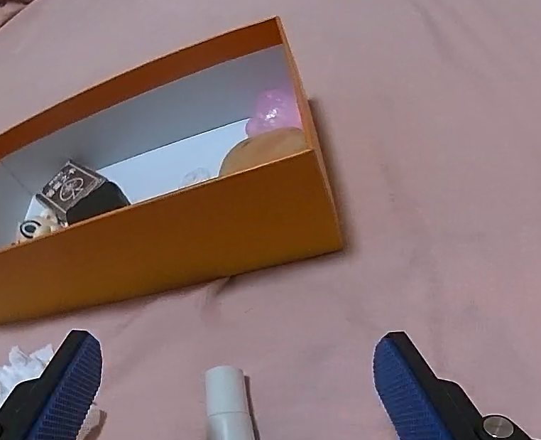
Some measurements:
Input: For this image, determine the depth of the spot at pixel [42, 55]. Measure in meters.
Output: 0.572
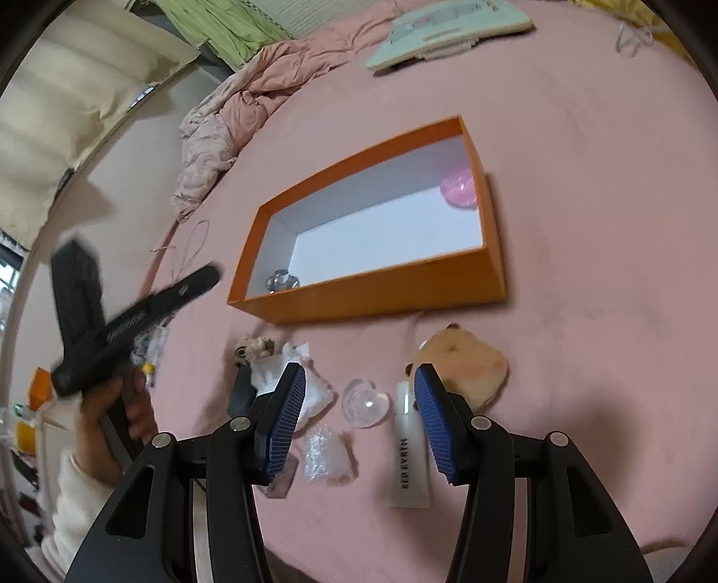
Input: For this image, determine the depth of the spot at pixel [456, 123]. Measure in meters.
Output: 0.170
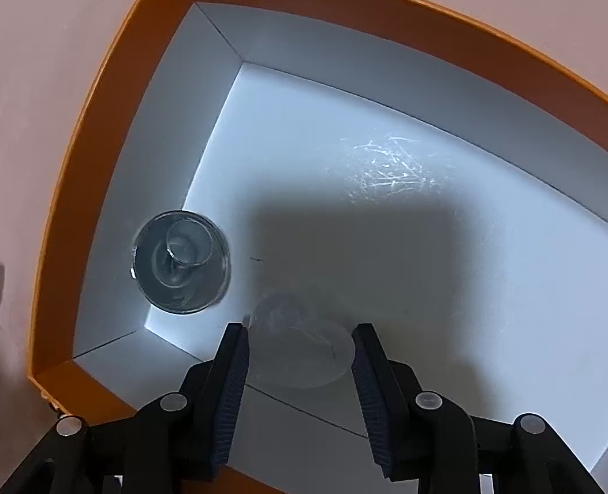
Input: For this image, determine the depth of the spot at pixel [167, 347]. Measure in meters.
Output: 0.127
